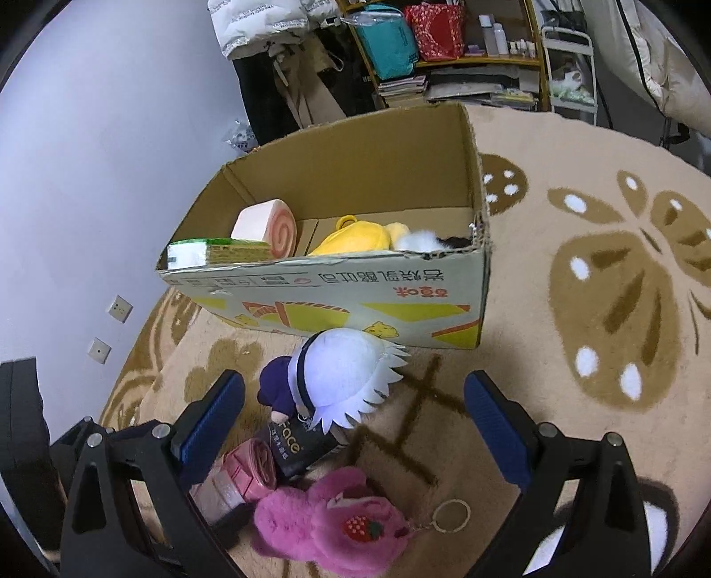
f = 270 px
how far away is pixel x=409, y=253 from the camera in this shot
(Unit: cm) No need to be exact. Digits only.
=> 10
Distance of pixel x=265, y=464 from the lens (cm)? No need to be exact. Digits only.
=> 15
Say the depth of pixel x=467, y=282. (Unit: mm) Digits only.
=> 108
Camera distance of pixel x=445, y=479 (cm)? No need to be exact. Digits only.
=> 14
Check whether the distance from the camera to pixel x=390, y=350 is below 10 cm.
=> no
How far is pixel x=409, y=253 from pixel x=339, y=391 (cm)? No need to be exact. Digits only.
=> 8
